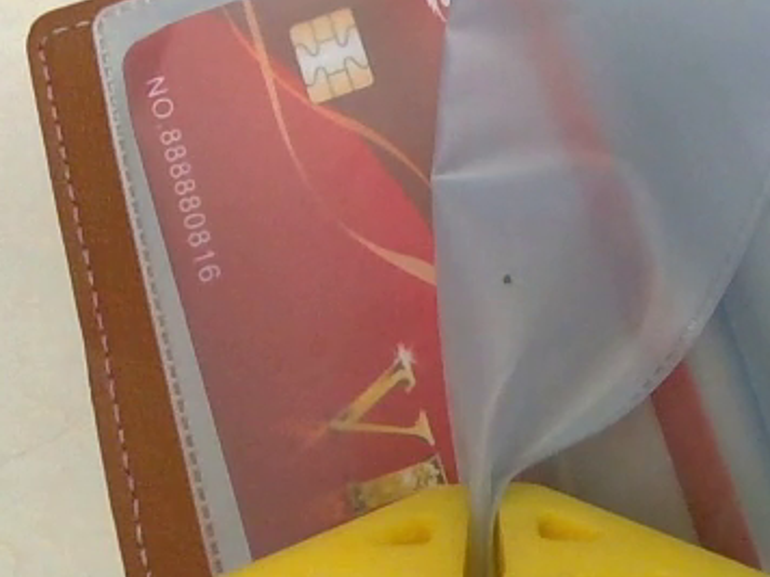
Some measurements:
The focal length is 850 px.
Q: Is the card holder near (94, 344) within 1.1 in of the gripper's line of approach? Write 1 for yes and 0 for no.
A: 0
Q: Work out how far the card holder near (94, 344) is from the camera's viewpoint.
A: about 4.4 in
